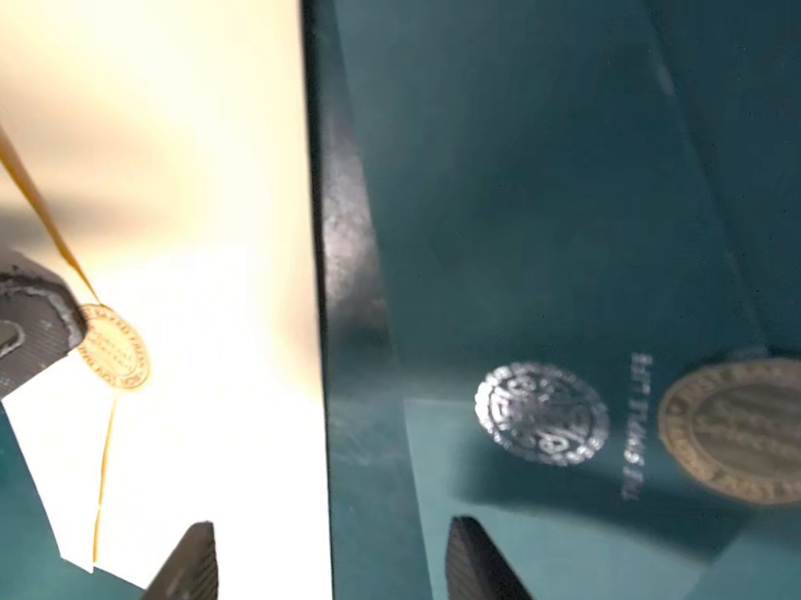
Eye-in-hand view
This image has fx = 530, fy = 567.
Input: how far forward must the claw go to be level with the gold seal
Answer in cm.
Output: Approximately 4.4 centimeters.
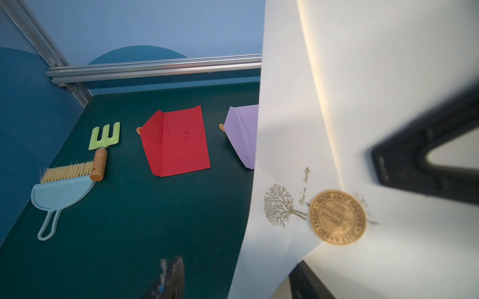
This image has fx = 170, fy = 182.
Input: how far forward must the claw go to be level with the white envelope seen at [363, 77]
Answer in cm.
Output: Approximately 1.4 centimeters.
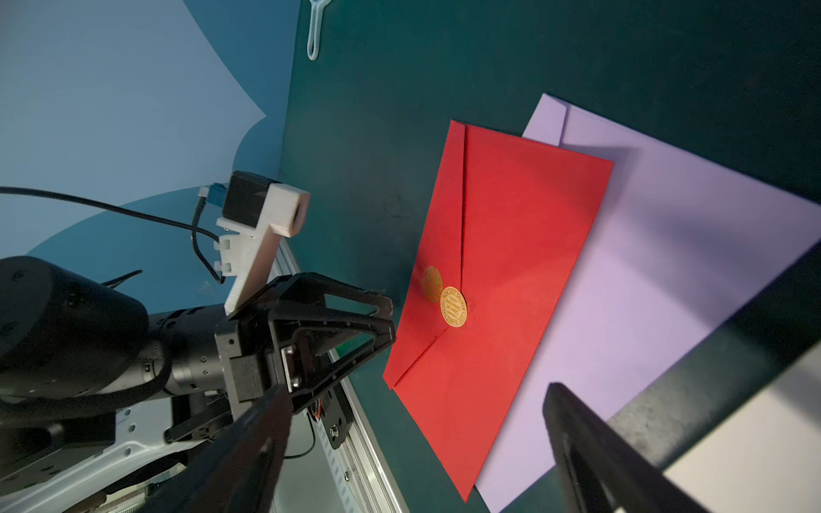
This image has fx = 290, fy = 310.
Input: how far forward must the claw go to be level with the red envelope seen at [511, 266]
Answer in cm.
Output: Approximately 8.4 centimeters.
